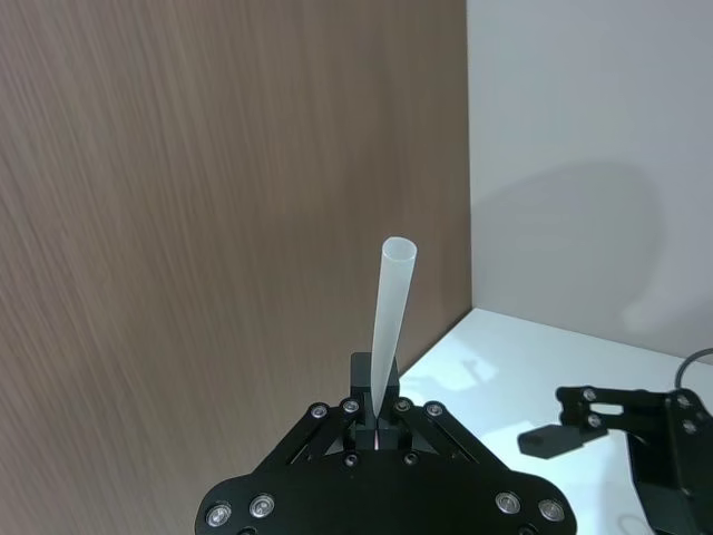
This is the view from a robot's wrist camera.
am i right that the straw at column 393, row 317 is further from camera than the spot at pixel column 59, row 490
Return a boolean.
false

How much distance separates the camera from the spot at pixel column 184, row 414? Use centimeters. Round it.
around 37 cm

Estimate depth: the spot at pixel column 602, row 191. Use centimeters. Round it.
around 58 cm

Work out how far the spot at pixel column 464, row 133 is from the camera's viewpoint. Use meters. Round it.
around 0.65 m

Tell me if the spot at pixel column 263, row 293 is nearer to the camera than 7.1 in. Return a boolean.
false

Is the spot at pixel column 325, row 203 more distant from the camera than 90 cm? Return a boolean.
false

